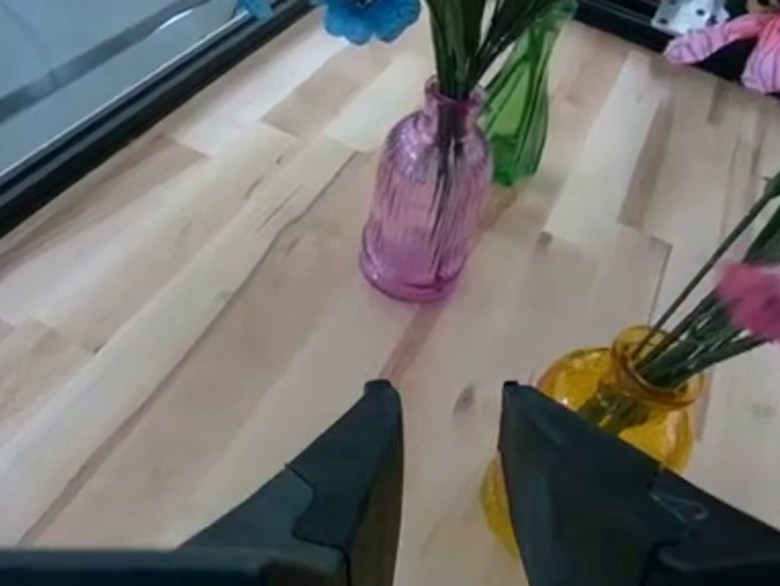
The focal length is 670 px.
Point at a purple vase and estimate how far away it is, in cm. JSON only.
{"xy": [418, 236], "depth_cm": 36.2}
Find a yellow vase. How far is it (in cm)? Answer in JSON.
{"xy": [590, 371], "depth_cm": 25.6}
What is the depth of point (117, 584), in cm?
3.5
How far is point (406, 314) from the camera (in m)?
0.390
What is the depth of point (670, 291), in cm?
43.8
